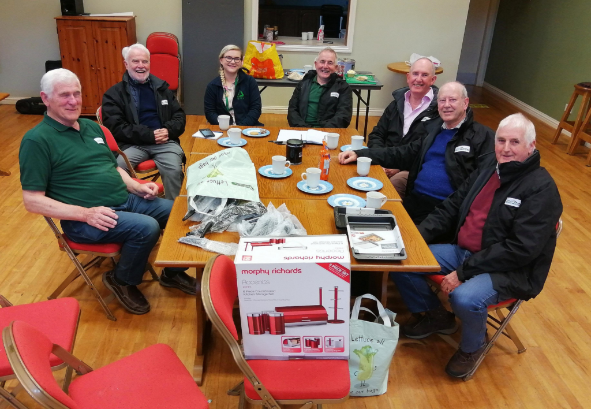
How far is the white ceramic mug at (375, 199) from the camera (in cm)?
227.3
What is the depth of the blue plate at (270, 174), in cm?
267.6
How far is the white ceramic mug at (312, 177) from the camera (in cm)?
248.4
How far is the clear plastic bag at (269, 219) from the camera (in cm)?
204.5
